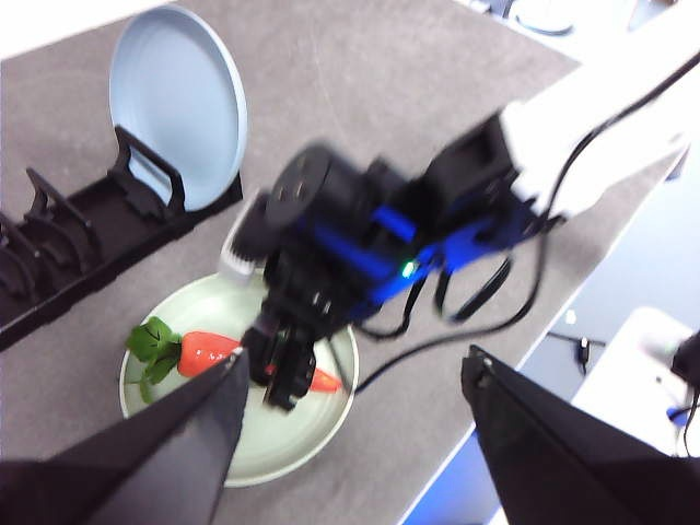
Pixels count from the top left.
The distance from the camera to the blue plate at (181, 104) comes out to 52.1 centimeters.
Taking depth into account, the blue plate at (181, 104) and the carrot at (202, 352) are 26.8 centimeters apart.
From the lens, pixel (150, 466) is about 8.0 centimeters away.
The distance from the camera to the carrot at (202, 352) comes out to 41.8 centimeters.
